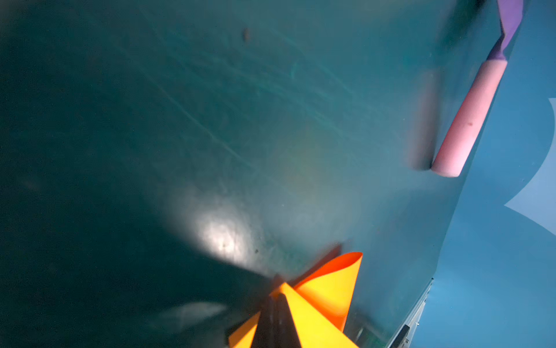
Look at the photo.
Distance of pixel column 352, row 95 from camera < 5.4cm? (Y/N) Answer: N
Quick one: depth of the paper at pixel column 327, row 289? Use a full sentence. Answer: The estimated depth of the paper at pixel column 327, row 289 from the camera is 11.7cm.
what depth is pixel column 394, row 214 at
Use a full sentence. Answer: Pixel column 394, row 214 has a depth from the camera of 18.7cm.
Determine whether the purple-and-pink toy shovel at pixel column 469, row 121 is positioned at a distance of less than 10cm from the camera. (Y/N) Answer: N
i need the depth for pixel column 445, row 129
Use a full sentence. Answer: Judging by eye, pixel column 445, row 129 is 22.2cm from the camera.
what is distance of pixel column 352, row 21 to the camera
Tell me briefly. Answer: Pixel column 352, row 21 lies at roughly 8.3cm from the camera.
